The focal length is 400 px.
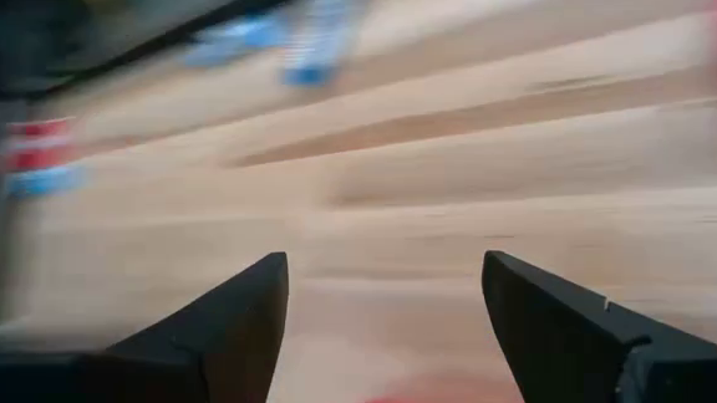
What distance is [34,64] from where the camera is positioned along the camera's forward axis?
553 millimetres

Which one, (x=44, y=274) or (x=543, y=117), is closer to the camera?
(x=543, y=117)

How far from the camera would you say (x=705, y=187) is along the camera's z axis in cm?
18.9

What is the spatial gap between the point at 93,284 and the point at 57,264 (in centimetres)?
8.6

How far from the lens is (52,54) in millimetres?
509

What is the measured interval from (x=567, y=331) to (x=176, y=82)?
1.413ft

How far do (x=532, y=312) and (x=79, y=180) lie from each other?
0.545 m

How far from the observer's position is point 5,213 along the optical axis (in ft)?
1.810

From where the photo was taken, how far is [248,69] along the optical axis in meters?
0.357

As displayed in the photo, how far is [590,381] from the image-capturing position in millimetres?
66

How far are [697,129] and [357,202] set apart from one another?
0.619 ft

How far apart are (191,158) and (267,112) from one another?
0.097 m

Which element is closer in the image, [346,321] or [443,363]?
[443,363]

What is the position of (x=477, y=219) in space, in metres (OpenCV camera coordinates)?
(0.070, 0.011, 0.239)

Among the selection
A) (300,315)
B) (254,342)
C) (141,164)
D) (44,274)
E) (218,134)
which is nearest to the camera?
(254,342)

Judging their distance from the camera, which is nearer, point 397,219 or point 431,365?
point 431,365

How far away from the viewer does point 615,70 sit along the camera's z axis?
21.5cm

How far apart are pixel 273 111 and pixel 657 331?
311 mm

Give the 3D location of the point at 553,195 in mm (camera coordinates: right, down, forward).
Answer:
(106, -3, 221)

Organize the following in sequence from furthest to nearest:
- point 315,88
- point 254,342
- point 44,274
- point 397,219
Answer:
point 44,274, point 315,88, point 397,219, point 254,342

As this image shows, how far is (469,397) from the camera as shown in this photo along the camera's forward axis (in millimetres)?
225

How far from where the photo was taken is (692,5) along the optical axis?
0.203 meters

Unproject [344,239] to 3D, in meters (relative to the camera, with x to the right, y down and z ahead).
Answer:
(-0.010, 0.026, 0.282)
